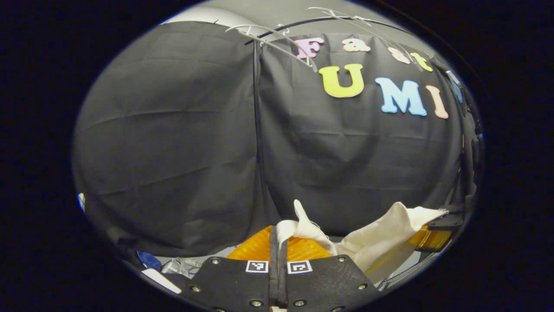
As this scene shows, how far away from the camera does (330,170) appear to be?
842mm

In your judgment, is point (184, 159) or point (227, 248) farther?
point (227, 248)

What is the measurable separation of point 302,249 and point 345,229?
3.249 ft

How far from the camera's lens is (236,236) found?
2.858ft

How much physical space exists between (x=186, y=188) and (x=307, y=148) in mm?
810

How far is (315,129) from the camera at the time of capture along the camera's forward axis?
87.6cm

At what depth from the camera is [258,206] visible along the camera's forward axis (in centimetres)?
105.6

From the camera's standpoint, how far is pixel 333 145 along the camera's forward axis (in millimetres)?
830

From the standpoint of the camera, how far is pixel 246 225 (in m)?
0.952

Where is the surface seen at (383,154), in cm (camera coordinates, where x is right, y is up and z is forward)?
(65.7, 2.5, 66.8)

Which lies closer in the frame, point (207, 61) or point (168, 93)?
point (168, 93)

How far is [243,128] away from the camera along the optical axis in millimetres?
955

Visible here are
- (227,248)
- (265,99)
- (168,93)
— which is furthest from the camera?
(265,99)

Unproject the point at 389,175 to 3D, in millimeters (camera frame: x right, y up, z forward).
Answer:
(693, -123, 636)

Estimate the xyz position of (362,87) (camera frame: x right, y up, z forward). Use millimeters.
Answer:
(587, 541, 688)

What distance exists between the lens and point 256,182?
104.6cm

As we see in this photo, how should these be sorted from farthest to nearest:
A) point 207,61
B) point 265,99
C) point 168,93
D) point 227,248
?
1. point 265,99
2. point 227,248
3. point 207,61
4. point 168,93

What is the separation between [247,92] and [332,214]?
3.972ft

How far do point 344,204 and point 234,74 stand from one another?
1.324 metres

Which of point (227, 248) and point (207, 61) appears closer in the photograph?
point (207, 61)

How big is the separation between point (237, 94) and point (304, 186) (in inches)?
35.31

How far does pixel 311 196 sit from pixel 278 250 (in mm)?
895

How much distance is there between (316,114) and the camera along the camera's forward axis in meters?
0.866
